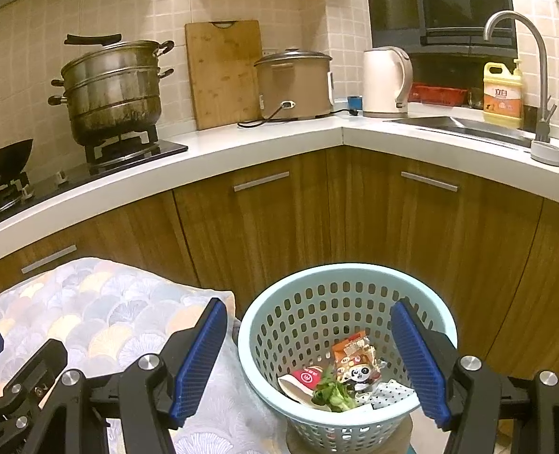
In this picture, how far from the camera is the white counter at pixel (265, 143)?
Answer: 619 millimeters.
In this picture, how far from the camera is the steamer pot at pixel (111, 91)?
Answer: 574 millimeters.
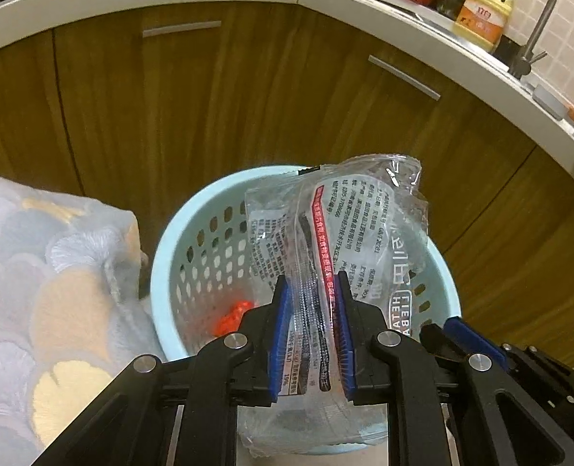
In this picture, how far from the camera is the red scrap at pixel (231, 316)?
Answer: 340 millimeters.
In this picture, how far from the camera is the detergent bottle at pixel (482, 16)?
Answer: 538 millimeters.
